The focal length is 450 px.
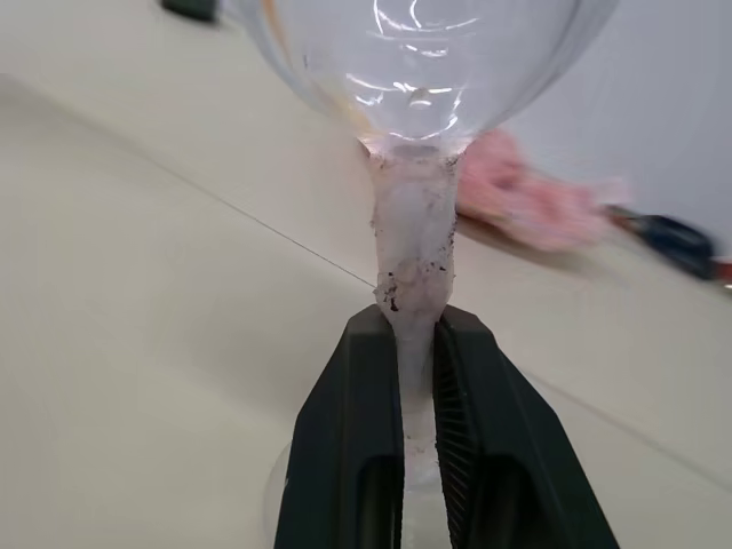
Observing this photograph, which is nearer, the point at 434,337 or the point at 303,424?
the point at 303,424

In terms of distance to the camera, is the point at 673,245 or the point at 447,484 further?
the point at 673,245

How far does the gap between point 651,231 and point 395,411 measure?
0.503m

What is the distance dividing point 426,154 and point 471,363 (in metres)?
0.037

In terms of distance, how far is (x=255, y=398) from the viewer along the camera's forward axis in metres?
0.137

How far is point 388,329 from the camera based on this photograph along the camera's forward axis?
80 millimetres

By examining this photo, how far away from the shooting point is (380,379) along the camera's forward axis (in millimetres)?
66

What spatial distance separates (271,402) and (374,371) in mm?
80

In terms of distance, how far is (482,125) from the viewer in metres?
0.091

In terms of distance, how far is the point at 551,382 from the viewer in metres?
0.201

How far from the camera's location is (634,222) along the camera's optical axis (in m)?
0.473

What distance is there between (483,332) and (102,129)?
248mm

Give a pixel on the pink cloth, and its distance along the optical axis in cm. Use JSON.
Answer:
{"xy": [538, 200], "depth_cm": 30.6}

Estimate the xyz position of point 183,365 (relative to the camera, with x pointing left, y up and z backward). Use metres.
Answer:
(0.056, -0.027, -0.138)

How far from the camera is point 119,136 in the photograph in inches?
9.53

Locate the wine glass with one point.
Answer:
(416,246)

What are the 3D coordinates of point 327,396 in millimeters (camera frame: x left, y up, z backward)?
(5, -18, -67)

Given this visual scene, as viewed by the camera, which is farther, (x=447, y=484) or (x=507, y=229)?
(x=507, y=229)

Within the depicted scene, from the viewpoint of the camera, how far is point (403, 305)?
0.084 m
